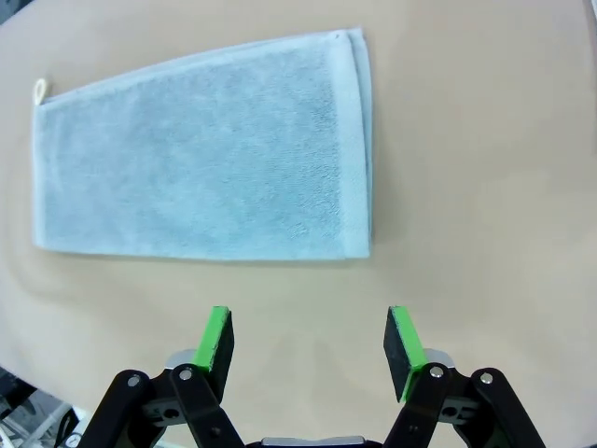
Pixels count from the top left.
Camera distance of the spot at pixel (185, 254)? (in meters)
0.284 m.
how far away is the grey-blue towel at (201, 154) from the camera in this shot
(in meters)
0.259 m.
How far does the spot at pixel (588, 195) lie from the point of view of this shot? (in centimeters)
20.4 cm.
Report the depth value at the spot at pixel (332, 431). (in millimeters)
309 mm.
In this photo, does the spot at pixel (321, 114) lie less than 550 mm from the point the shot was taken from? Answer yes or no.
Yes.
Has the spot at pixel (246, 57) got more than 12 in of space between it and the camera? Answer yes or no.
No.
